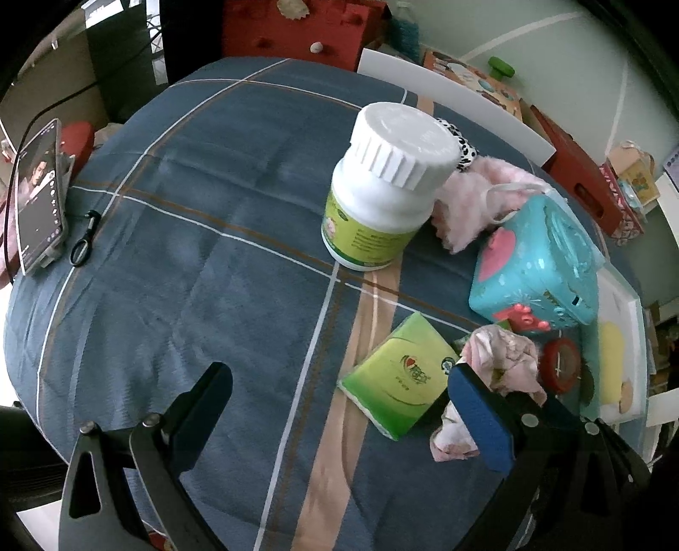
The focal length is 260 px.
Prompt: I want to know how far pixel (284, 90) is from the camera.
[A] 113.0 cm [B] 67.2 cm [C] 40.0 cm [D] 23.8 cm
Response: [D]

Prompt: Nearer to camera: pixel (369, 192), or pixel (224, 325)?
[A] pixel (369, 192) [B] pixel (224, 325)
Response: [A]

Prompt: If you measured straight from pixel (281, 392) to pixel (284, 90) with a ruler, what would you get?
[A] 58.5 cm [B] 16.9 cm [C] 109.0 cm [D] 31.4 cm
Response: [D]

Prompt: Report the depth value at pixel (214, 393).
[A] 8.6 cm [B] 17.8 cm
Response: [A]

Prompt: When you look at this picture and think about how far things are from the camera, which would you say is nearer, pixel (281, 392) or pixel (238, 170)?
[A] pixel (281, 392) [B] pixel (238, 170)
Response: [A]

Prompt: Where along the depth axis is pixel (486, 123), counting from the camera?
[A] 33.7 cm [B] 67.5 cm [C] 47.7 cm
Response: [A]

